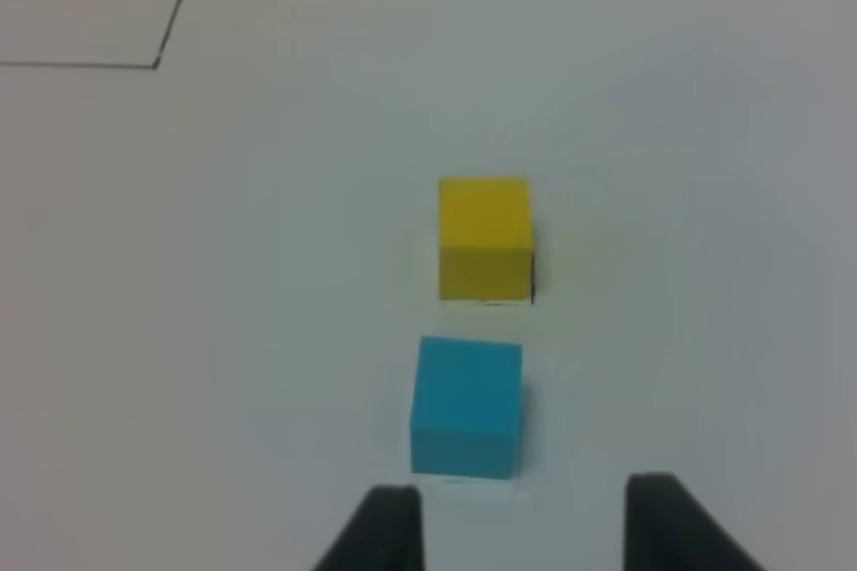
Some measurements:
How far must you still advance to be level with the sky-blue cube @ column 467, row 405? Give it in metres. Number only. -> 0.220
In the approach direction, what's the distance between the fingertips and the yellow cube @ column 484, row 239? Give it in metres. Number only. -> 0.289
In which direction and by how much should the end effector translate sideways to align with the sky-blue cube @ column 467, row 405? Give it in metres. Number only. Positive means right. -> -0.002
does the gripper's pointing line pass within 0.03m of the yellow cube @ column 484, row 239 -> No.
